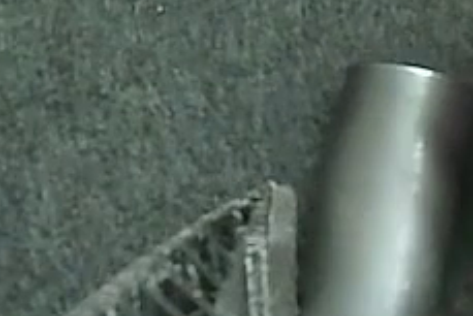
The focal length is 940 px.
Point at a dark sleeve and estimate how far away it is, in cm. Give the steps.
Position in the image: (387, 207)
Edges: (307, 188), (454, 221)
Span in the image = √((454 - 307)² + (221 - 188)²) = 151 px
Real span ≈ 2.1 cm
Distance from the camera = focal length × real span / span in the image = 940 × 2.1 / 151 = 13.1 cm
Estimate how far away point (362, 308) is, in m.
0.12
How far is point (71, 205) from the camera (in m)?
0.14
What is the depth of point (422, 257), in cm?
12.3
